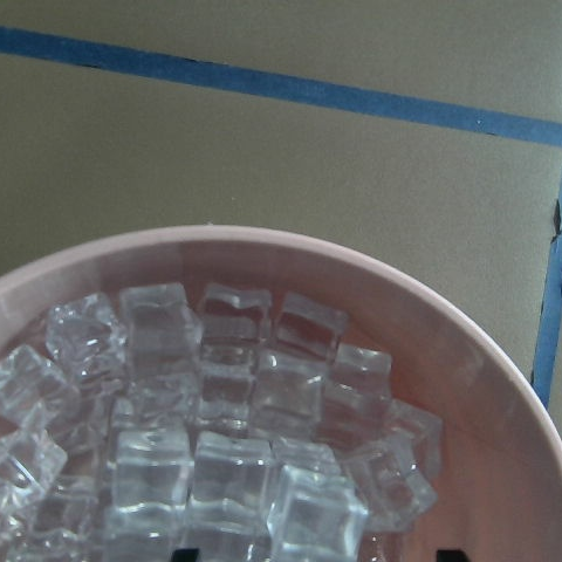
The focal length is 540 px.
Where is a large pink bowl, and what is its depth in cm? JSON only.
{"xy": [509, 500], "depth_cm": 16.6}
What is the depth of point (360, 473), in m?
0.18
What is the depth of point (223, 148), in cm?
22.0
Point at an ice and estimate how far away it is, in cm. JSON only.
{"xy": [26, 379], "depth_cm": 16.6}
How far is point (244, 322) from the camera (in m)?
0.18
